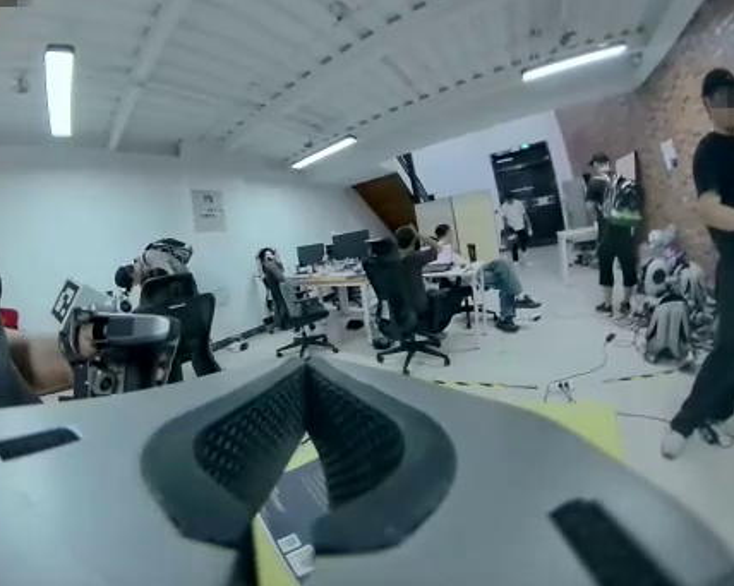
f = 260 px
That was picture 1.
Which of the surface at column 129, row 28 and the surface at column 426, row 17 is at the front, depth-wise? The surface at column 129, row 28.
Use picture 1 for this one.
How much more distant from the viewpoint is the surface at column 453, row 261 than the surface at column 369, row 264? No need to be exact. About 52 cm.
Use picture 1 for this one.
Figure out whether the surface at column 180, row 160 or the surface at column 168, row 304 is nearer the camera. The surface at column 168, row 304.
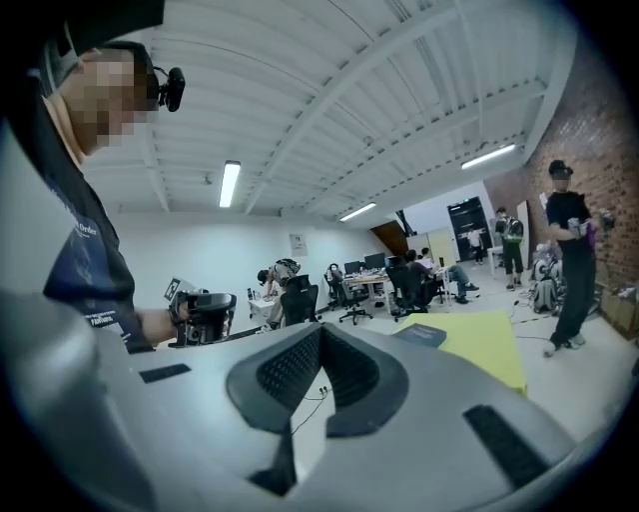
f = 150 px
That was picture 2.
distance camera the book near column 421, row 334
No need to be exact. About 57 cm.
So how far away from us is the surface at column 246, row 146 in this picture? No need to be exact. About 172 cm.
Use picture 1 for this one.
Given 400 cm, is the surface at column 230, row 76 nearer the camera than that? Yes.
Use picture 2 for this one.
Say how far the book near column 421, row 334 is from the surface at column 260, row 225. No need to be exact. About 368 cm.
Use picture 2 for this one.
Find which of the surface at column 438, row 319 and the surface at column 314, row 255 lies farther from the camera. The surface at column 314, row 255.
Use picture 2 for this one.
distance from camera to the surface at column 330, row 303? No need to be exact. About 413 cm.
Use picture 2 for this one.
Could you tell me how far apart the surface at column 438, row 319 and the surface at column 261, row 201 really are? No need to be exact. About 379 cm.
